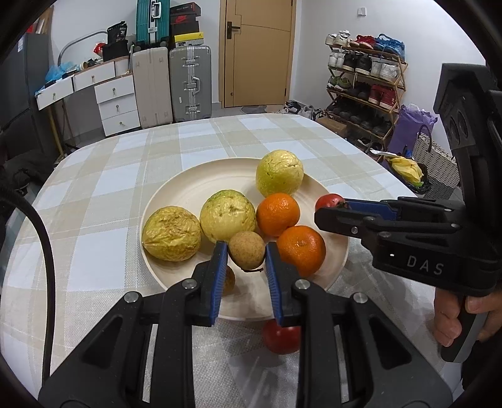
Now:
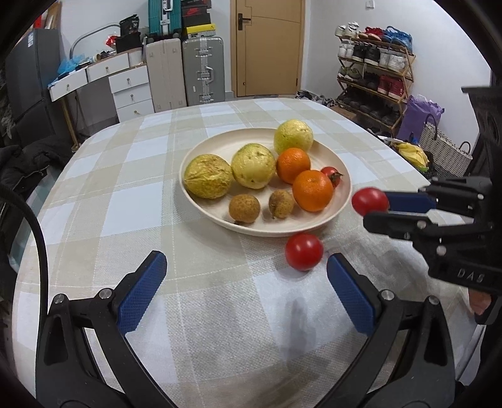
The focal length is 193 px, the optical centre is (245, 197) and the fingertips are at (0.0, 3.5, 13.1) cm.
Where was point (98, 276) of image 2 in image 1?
[68, 336]
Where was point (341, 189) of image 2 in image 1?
[335, 245]
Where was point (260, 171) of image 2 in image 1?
[234, 232]
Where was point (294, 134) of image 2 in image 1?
[281, 171]
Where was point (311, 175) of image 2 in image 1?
[298, 235]
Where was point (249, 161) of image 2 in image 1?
[220, 220]
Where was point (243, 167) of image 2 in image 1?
[213, 226]
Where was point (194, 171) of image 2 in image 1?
[152, 234]
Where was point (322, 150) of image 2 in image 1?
[313, 186]
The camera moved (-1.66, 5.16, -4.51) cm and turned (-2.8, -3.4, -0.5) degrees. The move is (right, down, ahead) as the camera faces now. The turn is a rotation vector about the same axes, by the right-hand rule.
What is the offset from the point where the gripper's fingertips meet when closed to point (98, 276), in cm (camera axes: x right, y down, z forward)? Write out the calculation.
Match in image 1: (68, 336)
Lens distortion: too large to triangulate
Depth by eye ≈ 15.4 cm
Right of the camera ≈ -16.3 cm
Down from the camera ≈ 8.8 cm
From the fingertips = (right, down, depth) - fingertips = (-16.3, 8.8, 15.4) - (0.0, 3.5, 13.1) = (-16.3, 5.3, 2.3) cm
Between the fingers? no
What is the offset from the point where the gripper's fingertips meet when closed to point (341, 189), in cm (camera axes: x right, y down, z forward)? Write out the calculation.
Match in image 1: (335, 245)
Lens distortion: too large to triangulate
Depth by eye ≈ 23.2 cm
Right of the camera ≈ 12.6 cm
Down from the camera ≈ -1.0 cm
From the fingertips = (right, down, depth) - fingertips = (12.6, -1.0, 23.2) - (0.0, 3.5, 13.1) = (12.6, -4.5, 10.1) cm
Between the fingers? no
